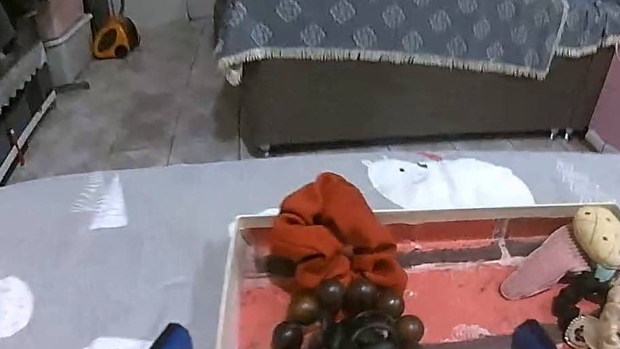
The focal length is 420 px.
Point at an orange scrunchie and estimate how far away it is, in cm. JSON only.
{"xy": [332, 234], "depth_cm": 27.5}
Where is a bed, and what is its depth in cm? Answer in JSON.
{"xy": [390, 29], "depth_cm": 139.0}
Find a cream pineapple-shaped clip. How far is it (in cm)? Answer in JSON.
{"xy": [602, 234], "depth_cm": 29.3}
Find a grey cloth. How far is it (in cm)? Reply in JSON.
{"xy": [76, 248], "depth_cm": 30.0}
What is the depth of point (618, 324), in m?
0.24
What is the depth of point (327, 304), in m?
0.26
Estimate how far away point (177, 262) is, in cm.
30.1
